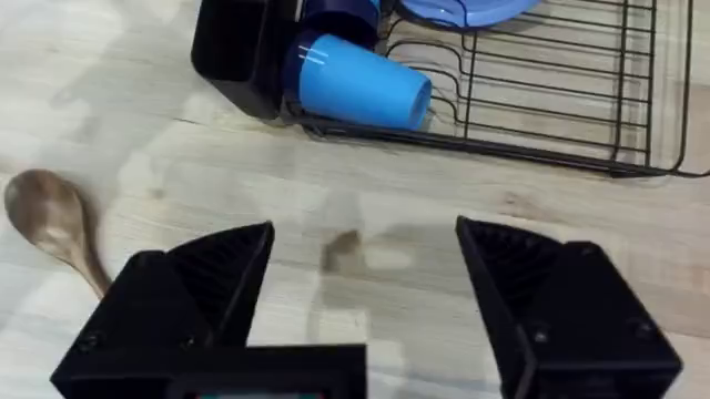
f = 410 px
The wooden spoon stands 2 cm high.
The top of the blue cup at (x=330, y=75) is 11 cm above the table.
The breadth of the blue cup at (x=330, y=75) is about 6 cm.
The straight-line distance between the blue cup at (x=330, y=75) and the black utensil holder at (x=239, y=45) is 10 cm.
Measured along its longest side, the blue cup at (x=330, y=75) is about 13 cm.
